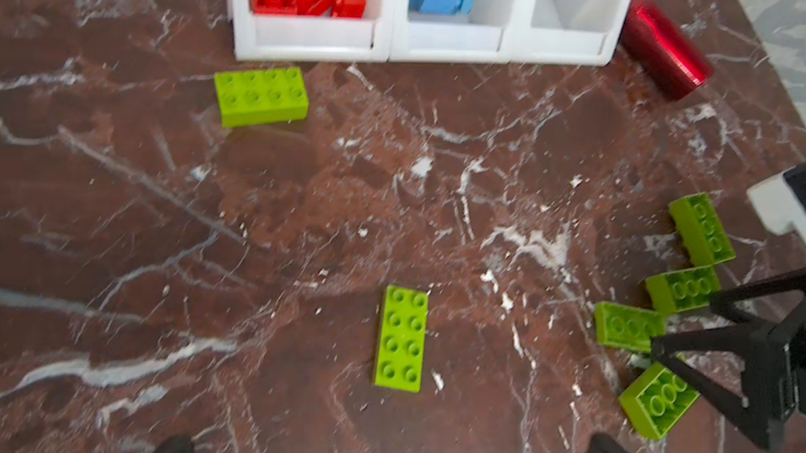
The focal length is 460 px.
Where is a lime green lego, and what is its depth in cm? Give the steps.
Pixel: (262, 97)
Edges: (218, 101), (304, 91)
Size in the image = sqrt((304 - 218)**2 + (101 - 91)**2) = 87 px
Real size ~ 6.3 cm
Distance = focal length * real size / size in the image = 460 * 6.3 / 87 = 33.3 cm
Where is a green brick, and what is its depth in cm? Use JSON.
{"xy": [694, 215], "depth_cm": 43.2}
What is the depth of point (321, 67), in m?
0.39
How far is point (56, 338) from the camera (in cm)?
26.3
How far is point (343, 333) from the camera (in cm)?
31.5
